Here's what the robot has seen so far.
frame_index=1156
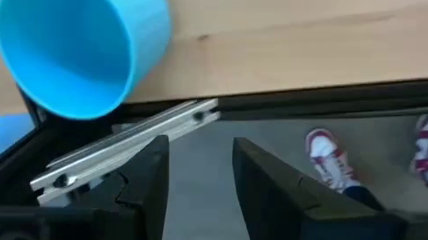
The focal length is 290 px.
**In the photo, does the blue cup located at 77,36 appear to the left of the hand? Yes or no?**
Yes

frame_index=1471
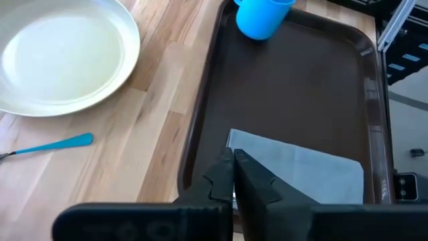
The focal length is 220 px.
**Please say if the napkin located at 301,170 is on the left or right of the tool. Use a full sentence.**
Relative to the end effector, the napkin located at 301,170 falls on the right.

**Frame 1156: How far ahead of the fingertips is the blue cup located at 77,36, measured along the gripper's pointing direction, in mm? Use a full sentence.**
For the fingertips to be even with the blue cup located at 77,36, the arm must advance 142 mm.

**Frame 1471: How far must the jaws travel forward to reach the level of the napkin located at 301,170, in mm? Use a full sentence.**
Ignoring sideways offset, the napkin located at 301,170 is ahead of the fingertips along the gripper's axis by 212 mm.

